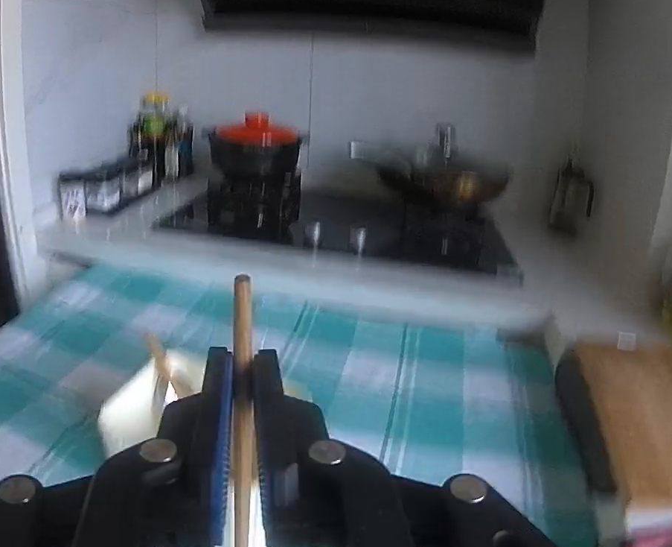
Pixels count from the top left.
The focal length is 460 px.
[INFO] the spot at (50, 431) range from camera: 17 inches.
[INFO] range to the spot at (50, 201): 34 inches.
[INFO] the spot at (621, 296)-to-spot at (490, 245) depth gap: 7 inches.
[INFO] the spot at (254, 33) to the spot at (420, 203) straight line: 27 inches.
